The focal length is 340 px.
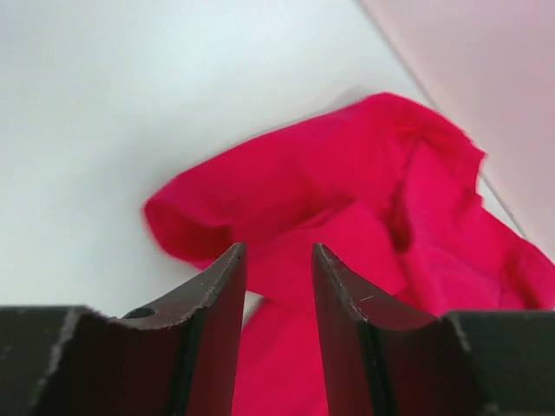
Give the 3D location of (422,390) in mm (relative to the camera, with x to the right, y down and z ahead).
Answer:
(18, 23, 43)

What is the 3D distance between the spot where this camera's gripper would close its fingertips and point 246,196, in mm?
86

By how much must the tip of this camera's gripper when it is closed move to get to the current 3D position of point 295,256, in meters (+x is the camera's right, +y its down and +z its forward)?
(0.010, 0.011, 0.059)

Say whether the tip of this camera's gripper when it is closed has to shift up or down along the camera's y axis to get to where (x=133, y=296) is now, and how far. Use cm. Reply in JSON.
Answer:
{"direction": "down", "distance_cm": 3.3}

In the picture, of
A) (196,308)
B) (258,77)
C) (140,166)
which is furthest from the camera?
(258,77)

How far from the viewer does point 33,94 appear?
18.5 cm

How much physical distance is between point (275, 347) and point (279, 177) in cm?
11.3

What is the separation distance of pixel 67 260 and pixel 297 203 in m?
0.144

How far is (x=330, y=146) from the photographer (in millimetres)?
255

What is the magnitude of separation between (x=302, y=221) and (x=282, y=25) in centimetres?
16.0

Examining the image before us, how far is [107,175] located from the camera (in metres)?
0.196

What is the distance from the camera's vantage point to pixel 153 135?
21.2 cm

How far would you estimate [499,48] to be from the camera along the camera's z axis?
29.2 centimetres

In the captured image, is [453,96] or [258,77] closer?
[258,77]

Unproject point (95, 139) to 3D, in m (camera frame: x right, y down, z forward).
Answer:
(-0.108, -0.041, 0.196)

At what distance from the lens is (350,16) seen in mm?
309

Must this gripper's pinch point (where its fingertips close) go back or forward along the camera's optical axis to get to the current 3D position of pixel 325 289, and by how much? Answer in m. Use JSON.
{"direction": "back", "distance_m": 0.043}

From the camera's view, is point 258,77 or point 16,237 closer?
point 16,237

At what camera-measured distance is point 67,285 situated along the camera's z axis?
0.180 m

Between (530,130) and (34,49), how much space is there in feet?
1.322

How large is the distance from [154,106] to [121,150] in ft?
0.119

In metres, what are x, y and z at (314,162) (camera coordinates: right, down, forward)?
(0.024, -0.035, 0.246)

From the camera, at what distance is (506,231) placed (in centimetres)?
34.2

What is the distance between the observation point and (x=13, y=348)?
32 millimetres

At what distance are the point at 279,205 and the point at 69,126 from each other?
13.5cm

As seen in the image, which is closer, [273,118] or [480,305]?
[273,118]

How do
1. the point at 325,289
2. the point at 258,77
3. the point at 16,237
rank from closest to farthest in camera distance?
1. the point at 325,289
2. the point at 16,237
3. the point at 258,77
